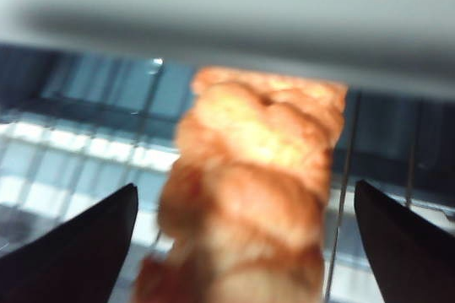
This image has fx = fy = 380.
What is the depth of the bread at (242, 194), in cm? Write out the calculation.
True span ≈ 4.8 cm
Opposite edges: (163, 185), (326, 205)
Apparent span = sqrt((326 - 163)^2 + (205 - 185)^2) = 164 px
Depth = focal length * true span / apparent span = 380 * 4.8 / 164 = 11.1 cm
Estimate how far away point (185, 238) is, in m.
0.10
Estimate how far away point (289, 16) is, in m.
0.09
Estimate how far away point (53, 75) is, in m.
0.25
